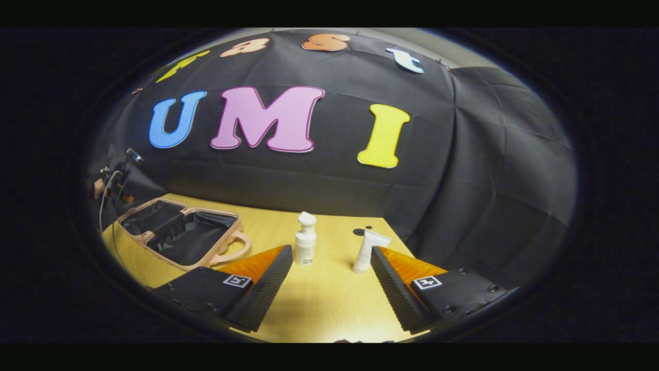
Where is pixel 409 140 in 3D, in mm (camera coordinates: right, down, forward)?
(297, -210, 543)

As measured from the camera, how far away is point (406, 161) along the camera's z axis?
0.573 meters

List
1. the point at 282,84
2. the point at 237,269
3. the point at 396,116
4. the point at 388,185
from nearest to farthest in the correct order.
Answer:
the point at 237,269
the point at 282,84
the point at 396,116
the point at 388,185

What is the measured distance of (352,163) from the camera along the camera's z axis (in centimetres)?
55.2

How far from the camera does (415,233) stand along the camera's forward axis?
75.2 centimetres

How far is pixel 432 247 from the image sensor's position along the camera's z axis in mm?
648

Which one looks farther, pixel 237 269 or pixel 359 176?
pixel 359 176

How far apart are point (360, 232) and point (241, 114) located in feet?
2.015

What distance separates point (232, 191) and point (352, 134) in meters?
0.498

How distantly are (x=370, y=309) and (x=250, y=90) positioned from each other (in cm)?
75.5

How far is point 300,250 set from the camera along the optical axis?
1.155ft

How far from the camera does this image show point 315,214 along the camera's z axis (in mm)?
641

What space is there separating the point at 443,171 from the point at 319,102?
0.613 meters

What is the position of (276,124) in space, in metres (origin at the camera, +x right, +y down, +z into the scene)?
(-0.171, -0.231, 0.463)

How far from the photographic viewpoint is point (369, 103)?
0.473 meters

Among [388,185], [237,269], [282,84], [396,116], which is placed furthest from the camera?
[388,185]

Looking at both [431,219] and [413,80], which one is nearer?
[413,80]

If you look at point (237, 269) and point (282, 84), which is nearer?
point (237, 269)

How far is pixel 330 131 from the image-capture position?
0.497 metres

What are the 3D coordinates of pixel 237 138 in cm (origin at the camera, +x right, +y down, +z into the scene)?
(-30.9, -19.1, 45.8)

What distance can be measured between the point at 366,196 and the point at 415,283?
22.03 inches

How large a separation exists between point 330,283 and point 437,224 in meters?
0.601

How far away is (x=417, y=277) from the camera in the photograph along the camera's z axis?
0.083m
